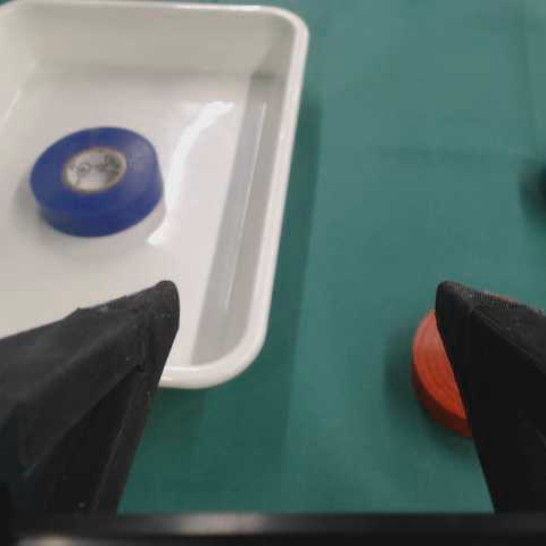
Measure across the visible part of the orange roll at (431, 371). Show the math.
Physical span ~ 5.1 cm
Endpoints: (418, 328), (449, 429)
Span in the image = sqrt((449 - 418)**2 + (429 - 328)**2) = 106 px
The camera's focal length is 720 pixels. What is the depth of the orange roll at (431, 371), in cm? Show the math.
Distance = focal length * physical span / span in the image = 720 * 5.1 / 106 = 34.6 cm
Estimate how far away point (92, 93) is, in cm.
50.4
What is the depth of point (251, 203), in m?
0.436
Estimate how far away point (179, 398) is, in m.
0.360
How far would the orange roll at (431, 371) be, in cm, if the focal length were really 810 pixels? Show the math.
Distance = focal length * physical span / span in the image = 810 * 5.1 / 106 = 39.0 cm
